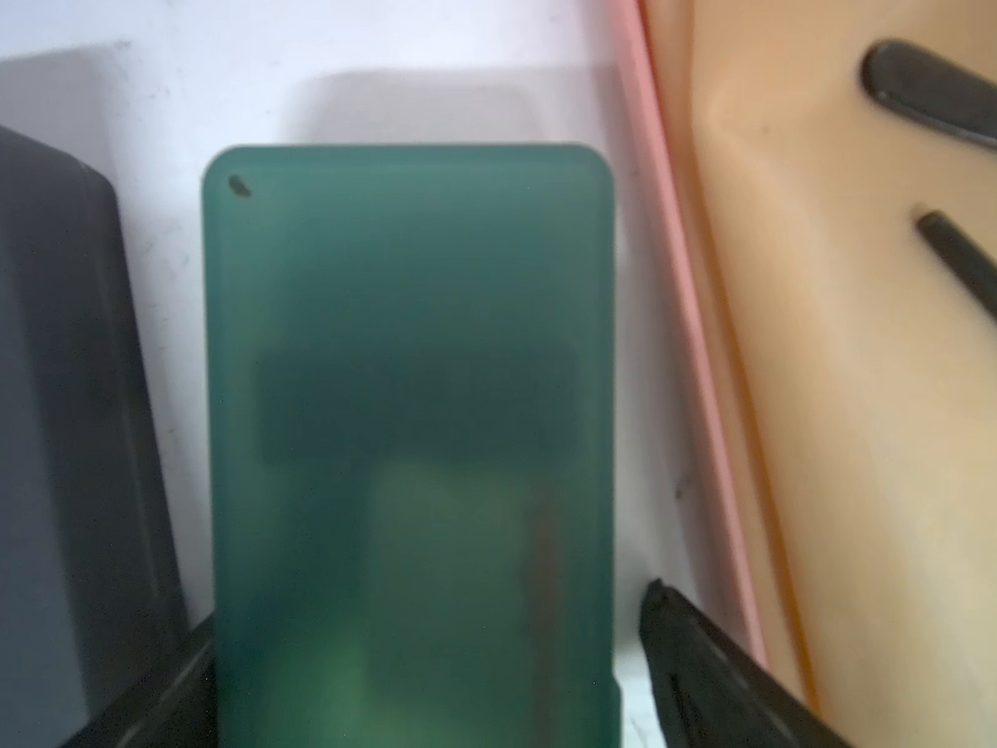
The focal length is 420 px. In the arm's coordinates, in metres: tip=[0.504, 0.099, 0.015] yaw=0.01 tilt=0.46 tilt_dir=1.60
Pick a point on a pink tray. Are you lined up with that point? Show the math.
Pink tray: pixel (734, 616)
Going straight down, the gripper lands at: (454, 608)
Offset right in the picture ≈ 0.063 m
Offset up in the picture ≈ -0.001 m
Picture right, in the arm's axes = (cos(yaw), sin(yaw)) = (cos(0.01), sin(0.01)) = (1.000, 0.010)
Picture up, in the arm's axes = (-sin(yaw), cos(yaw)) = (-0.010, 1.000)
Move = offset right · picture right + offset up · picture up = 0.063 · (1.000, 0.010) + (-0.001) · (-0.010, 1.000) = (0.063, 0.000) m
Goal = tip + move = (0.504, 0.099) + (0.063, 0.000) = (0.567, 0.099) m
Length of the move = √(0.063² + 0.000²) = 0.063 m
Lined up (within 0.02 m)? 0.063 ≥ 0.02, so no
